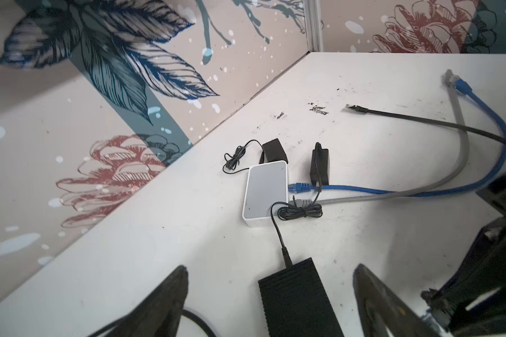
Is the switch at pixel (295,294) less than 24 centimetres away from the gripper tips or not? yes
For the white box at pixel (264,189), what's the left/right correction for the gripper in centimetres? Something like 0.4 centimetres left.
